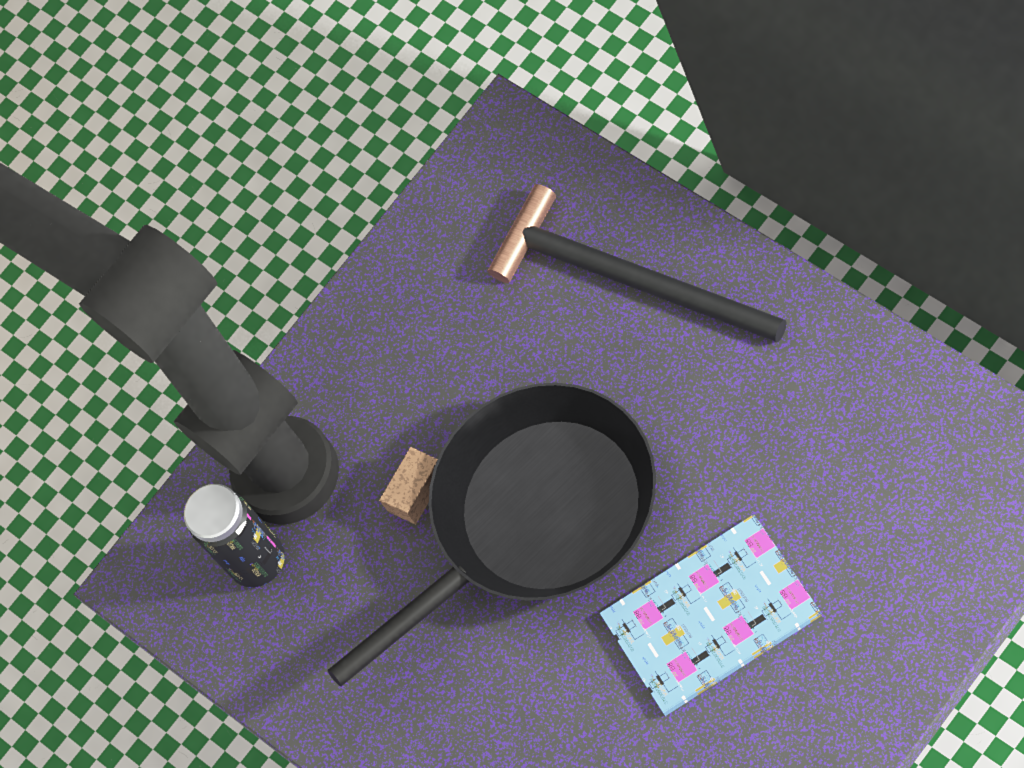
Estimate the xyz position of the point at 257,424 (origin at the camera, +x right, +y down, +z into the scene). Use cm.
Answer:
(-25.6, 4.1, 301.5)

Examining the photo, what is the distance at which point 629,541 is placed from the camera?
10.013 ft

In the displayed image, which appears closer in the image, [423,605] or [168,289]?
[168,289]

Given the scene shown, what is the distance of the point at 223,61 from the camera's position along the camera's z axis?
13.865ft

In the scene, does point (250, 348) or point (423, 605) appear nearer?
point (423, 605)

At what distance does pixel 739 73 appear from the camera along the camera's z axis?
3585 millimetres

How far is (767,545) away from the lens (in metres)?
3.025

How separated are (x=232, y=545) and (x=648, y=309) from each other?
1.670 ft

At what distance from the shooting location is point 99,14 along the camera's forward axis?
4312mm

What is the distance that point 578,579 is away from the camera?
10.066 feet

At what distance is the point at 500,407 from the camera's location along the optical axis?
3133 mm

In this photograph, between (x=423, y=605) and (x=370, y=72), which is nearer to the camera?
(x=423, y=605)

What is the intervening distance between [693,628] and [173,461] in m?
1.174

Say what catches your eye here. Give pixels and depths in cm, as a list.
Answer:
- hammer (619, 270): 317.6 cm
- pan (530, 503): 311.6 cm

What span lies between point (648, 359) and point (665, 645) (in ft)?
1.058

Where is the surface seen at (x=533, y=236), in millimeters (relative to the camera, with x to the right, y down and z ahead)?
(23, -158, 3217)

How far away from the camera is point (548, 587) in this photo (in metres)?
3.073

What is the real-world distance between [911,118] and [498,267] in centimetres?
50.1
